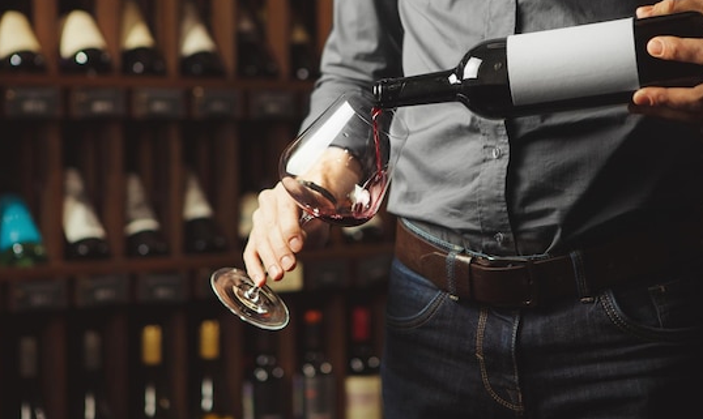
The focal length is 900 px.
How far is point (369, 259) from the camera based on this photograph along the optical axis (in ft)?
7.73

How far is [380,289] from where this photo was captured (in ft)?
7.99

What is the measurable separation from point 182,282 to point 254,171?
18.3 inches

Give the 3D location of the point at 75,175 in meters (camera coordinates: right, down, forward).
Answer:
(-0.68, -0.08, 2.22)

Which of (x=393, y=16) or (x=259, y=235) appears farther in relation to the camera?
(x=393, y=16)

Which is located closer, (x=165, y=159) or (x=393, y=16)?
(x=393, y=16)

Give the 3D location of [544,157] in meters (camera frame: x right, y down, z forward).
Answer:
(0.20, -0.05, 0.92)

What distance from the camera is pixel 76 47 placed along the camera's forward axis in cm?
209

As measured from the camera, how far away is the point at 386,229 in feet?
8.07

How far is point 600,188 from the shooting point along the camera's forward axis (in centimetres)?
90

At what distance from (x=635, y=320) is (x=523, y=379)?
0.40 feet

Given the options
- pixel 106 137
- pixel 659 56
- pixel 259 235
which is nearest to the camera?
pixel 659 56

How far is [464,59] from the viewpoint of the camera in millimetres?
818

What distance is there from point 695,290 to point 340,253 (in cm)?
148

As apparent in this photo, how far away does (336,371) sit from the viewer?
238 centimetres

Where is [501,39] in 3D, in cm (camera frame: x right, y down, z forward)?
(13, -15, 79)

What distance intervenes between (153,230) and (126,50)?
1.47 feet

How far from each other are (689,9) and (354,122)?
30cm

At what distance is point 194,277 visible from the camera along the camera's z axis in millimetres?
2182

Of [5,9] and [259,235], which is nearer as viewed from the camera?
[259,235]

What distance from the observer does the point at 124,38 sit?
2.25 metres

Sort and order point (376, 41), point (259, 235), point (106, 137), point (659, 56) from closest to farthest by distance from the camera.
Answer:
point (659, 56) < point (259, 235) < point (376, 41) < point (106, 137)

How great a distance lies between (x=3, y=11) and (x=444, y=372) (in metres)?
1.73
